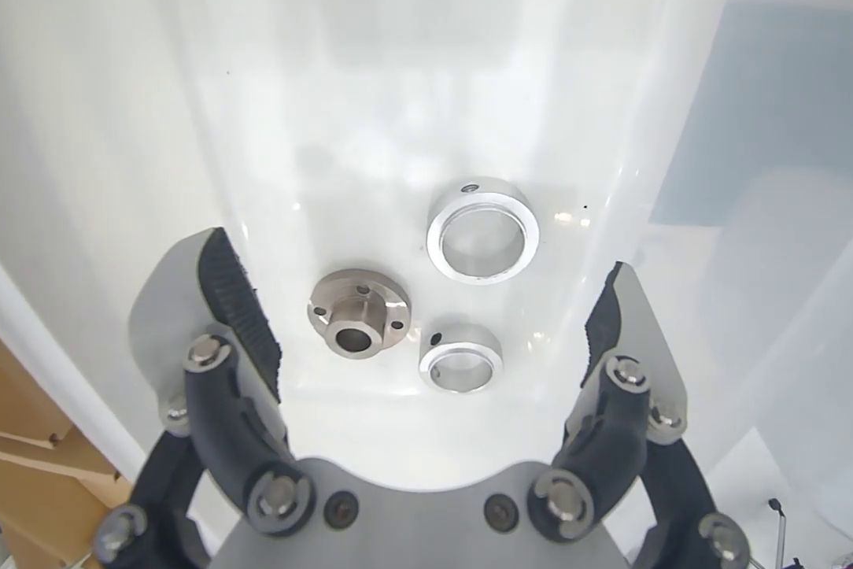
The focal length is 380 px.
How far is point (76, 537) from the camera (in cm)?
38.5
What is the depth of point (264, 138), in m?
0.158
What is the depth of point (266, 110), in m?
0.151
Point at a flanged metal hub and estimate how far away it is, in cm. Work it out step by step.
Pixel: (357, 316)
Endpoints: (321, 336), (398, 284)
Size in the image = √((398 − 321)² + (336 − 284)²) = 93 px
Real size ≈ 4.6 cm
Depth = focal length × real size / size in the image = 380 × 4.6 / 93 = 18.8 cm
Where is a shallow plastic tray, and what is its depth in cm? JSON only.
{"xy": [674, 64], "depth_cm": 13.3}
